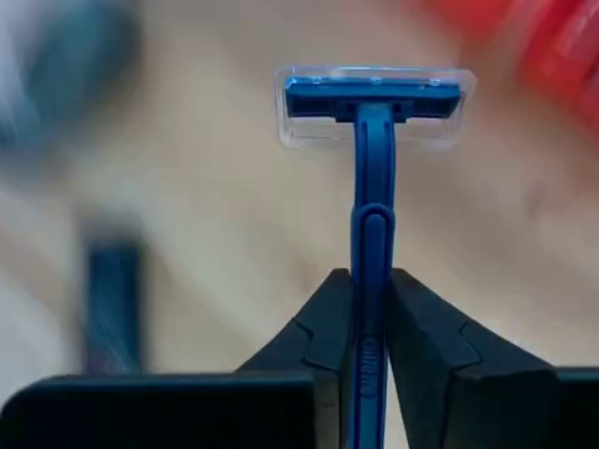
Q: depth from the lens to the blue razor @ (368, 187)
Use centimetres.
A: 8.8
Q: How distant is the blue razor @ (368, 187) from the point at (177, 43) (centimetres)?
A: 17.3
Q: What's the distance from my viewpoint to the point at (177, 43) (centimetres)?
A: 21.6
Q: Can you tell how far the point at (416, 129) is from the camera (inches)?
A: 7.6
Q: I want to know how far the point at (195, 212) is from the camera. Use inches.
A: 8.4
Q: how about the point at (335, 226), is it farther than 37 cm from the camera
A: no
